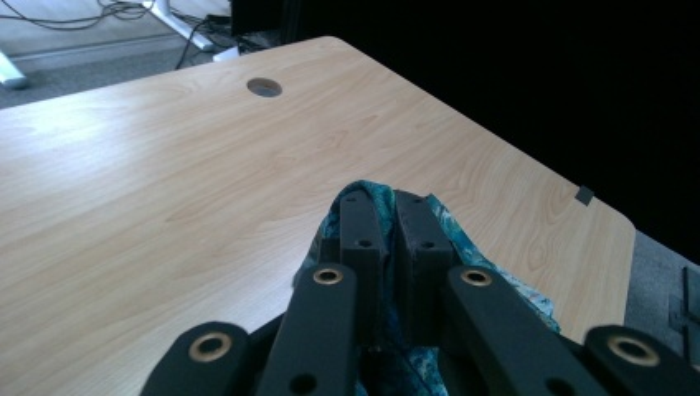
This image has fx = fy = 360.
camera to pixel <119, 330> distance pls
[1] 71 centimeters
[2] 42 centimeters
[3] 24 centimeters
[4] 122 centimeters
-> [3]
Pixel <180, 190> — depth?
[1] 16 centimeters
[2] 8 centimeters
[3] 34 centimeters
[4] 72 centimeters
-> [3]
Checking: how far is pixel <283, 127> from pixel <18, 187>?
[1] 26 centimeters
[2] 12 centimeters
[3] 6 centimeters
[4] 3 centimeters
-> [1]
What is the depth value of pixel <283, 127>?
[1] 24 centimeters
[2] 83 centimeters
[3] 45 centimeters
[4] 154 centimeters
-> [3]
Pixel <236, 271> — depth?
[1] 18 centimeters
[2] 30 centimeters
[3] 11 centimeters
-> [2]
